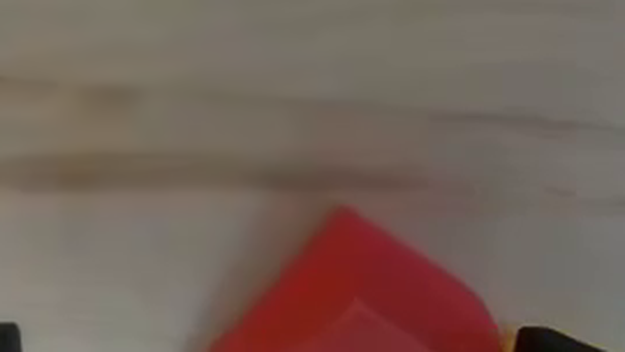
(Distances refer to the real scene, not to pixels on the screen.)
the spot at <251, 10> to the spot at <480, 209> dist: 5cm
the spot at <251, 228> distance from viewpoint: 12cm
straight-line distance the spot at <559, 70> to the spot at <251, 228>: 5cm
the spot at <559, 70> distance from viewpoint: 11cm
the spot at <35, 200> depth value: 12cm
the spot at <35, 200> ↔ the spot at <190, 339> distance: 4cm
